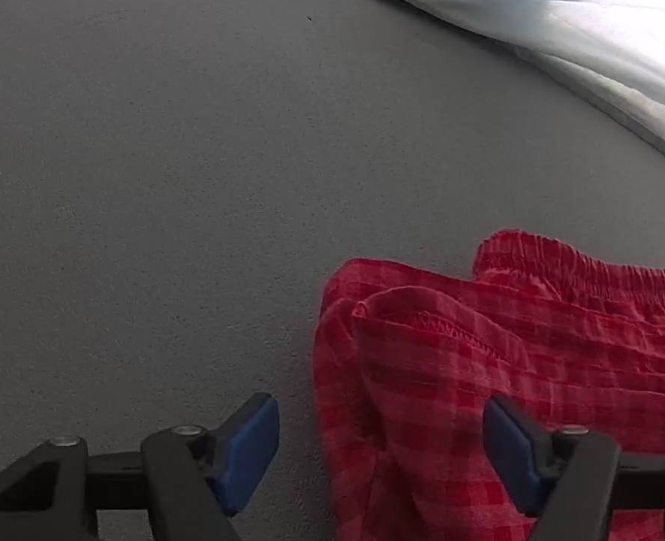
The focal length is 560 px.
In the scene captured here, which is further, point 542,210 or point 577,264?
point 542,210

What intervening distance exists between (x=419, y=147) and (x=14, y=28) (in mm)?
256

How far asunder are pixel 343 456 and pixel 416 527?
32 millimetres

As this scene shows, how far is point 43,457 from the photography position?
0.087 meters

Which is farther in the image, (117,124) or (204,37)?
(204,37)

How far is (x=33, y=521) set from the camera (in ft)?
0.217

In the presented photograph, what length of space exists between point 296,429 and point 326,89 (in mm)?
198

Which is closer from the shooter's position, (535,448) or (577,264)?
(535,448)

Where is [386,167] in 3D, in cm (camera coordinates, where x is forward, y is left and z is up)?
(29.6, -2.8, 5.5)

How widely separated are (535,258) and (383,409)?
0.111 m

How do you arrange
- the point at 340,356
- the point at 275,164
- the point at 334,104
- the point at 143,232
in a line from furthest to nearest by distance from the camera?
the point at 334,104, the point at 275,164, the point at 143,232, the point at 340,356

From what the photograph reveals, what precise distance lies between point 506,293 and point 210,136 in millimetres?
163

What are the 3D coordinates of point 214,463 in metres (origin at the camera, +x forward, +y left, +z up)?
(0.098, 0.022, -0.035)

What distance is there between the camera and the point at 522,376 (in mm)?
182

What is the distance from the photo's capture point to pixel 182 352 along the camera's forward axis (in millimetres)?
211

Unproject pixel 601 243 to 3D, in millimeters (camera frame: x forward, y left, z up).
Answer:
(318, -165, 17)

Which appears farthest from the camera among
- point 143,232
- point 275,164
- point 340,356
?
point 275,164

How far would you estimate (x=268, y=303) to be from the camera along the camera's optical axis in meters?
0.234

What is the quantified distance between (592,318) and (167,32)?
0.912 ft

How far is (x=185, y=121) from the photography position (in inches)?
10.74

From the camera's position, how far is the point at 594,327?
0.666 ft

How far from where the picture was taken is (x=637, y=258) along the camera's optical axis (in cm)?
32.3

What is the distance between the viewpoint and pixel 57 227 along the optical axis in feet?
0.729
